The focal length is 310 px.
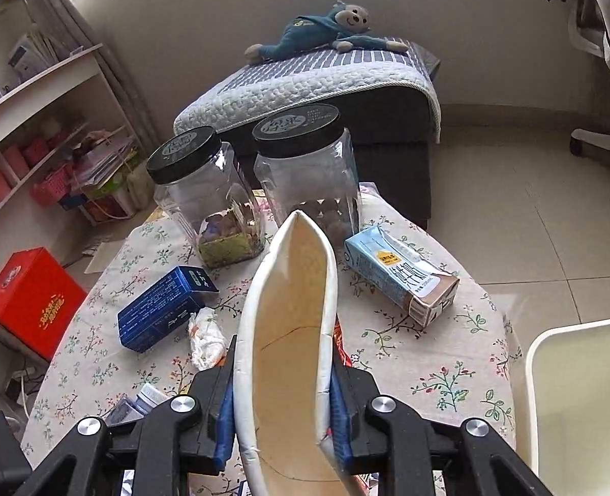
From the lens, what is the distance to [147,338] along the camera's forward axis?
0.330 m

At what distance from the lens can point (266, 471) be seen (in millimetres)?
72

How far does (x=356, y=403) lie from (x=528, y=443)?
0.735 feet

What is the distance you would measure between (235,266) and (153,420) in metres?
0.346

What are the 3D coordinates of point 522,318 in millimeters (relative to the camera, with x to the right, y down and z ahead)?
(435, 129, 502)

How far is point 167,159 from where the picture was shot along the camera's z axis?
0.317 metres

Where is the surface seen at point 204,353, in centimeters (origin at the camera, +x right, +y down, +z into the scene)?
(-9.7, 10.2, 28.2)

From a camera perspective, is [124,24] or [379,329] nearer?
[379,329]

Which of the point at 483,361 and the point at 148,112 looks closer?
the point at 483,361

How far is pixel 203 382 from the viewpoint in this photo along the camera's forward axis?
0.089m

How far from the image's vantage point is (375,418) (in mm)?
74

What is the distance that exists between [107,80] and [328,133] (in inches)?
50.58

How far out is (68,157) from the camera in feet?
3.396

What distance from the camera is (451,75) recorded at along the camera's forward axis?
92.9 cm

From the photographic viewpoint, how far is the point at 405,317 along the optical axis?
293mm

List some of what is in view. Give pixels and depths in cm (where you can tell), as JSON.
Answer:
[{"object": "squashed red instant-noodle paper bowl", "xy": [291, 344]}, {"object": "white trash bin", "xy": [606, 425]}, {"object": "red box", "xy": [31, 298], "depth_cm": 60.7}]

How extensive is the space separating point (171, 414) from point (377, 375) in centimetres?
22.5

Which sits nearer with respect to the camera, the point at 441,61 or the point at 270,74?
the point at 270,74
